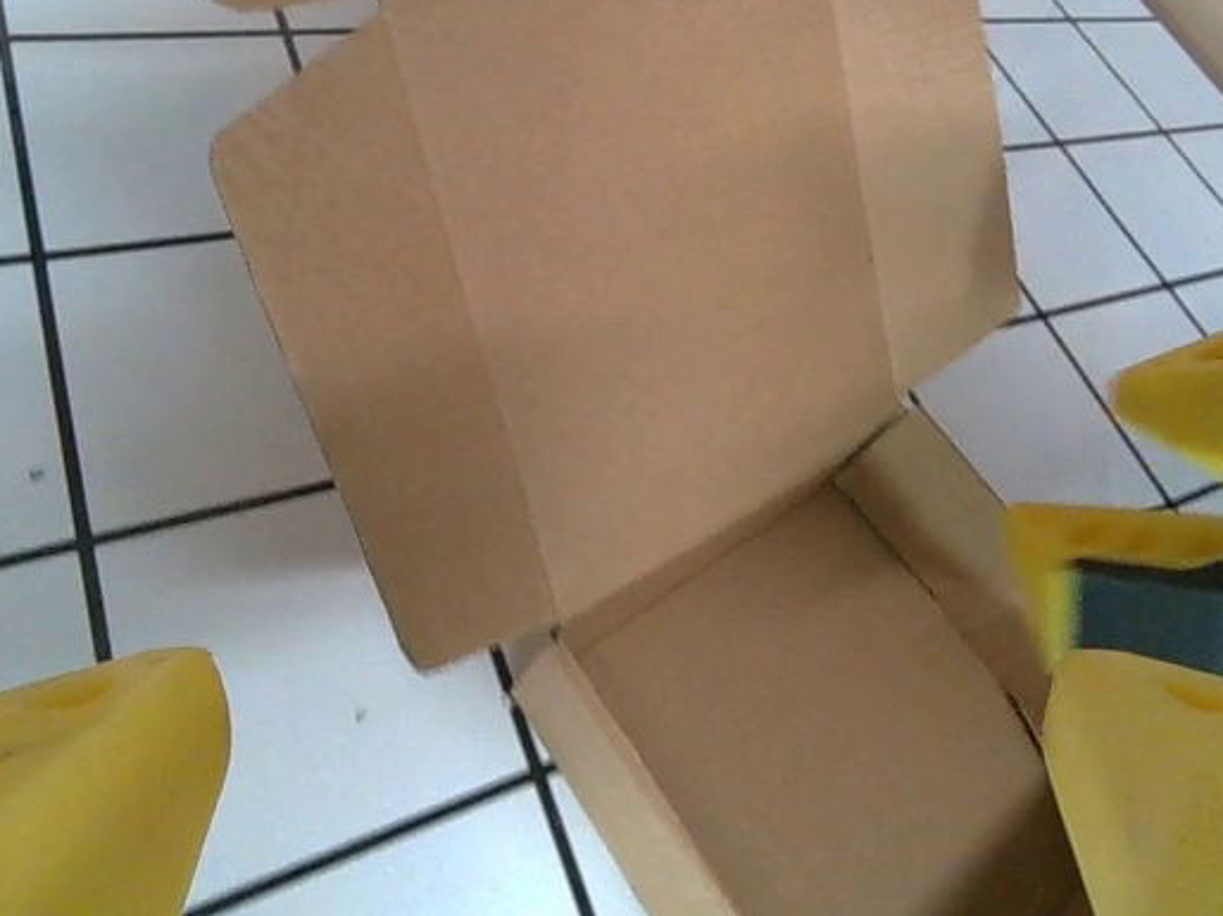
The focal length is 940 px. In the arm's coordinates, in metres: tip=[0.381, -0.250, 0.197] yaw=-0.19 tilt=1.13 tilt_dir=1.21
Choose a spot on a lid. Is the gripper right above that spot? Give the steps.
Lid: at (626, 229)
Spot straight below the gripper: (383, 901)
Gap right in the image ≈ 0.022 m
Gap up in the image ≈ 0.134 m
Image right, in the arm's axes = (cos(yaw), sin(yaw)) = (cos(-0.19), sin(-0.19)) = (0.982, -0.189)
Image up, in the arm's axes = (-sin(yaw), cos(yaw)) = (0.189, 0.982)
Move = gap right · image right + gap up · image up = 0.022 · (0.982, -0.189) + 0.134 · (0.189, 0.982) = (0.047, 0.127) m
New position = tip + move = (0.381, -0.250) + (0.047, 0.127) = (0.428, -0.123) m
Distance to move = √(0.047² + 0.127²) = 0.135 m
Lined up (within 0.02 m)? 0.135 ≥ 0.02, so no
